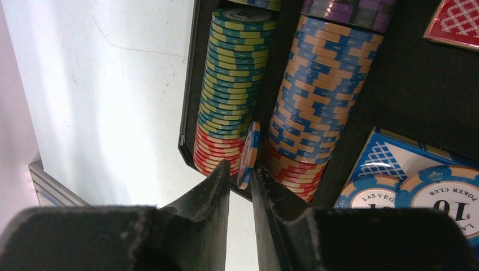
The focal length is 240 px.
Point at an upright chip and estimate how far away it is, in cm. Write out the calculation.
Position in the image: (248, 147)
Endpoints: (241, 189), (256, 122)
Apparent size = sqrt((256 - 241)^2 + (189 - 122)^2) = 69 px
Physical size: about 4.1 cm
Depth = focal length * physical size / apparent size = 240 * 4.1 / 69 = 14.3 cm
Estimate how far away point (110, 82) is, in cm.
29.8
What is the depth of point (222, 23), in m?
0.127
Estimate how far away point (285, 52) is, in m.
0.130
